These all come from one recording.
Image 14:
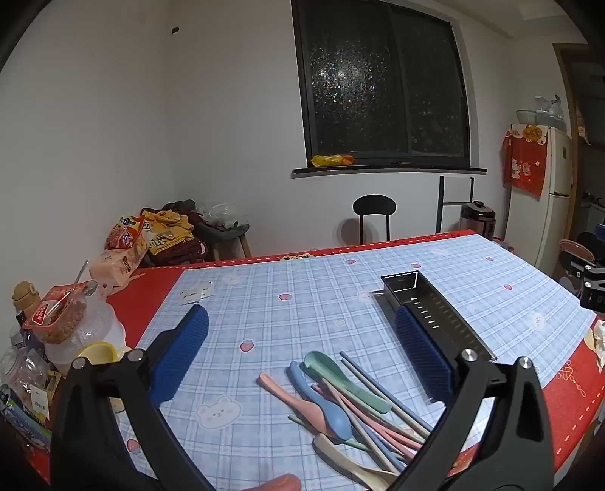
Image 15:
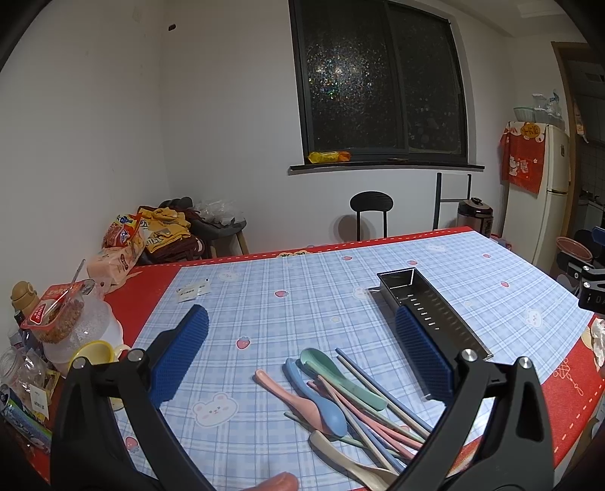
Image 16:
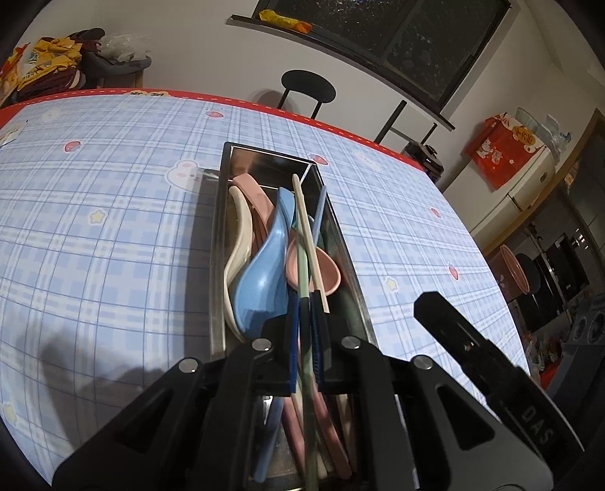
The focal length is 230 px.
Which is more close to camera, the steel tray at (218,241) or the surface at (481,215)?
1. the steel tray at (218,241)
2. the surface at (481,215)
1. the steel tray at (218,241)
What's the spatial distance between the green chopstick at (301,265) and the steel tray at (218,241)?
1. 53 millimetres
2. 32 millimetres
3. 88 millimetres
1. 53 millimetres
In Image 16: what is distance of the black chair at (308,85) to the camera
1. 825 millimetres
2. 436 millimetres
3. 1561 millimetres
1. 825 millimetres
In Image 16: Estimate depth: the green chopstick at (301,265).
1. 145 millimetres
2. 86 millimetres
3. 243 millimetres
1. 145 millimetres
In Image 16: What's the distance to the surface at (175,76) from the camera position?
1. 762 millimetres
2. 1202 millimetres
1. 762 millimetres
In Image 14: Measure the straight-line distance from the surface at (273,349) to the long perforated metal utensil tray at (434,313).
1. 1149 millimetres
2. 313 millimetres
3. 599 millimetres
2. 313 millimetres
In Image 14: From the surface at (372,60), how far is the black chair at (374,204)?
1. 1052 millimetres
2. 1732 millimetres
1. 1052 millimetres
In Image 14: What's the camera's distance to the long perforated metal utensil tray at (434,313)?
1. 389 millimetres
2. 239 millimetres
1. 389 millimetres
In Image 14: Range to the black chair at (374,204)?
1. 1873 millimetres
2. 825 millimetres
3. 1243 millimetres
3. 1243 millimetres
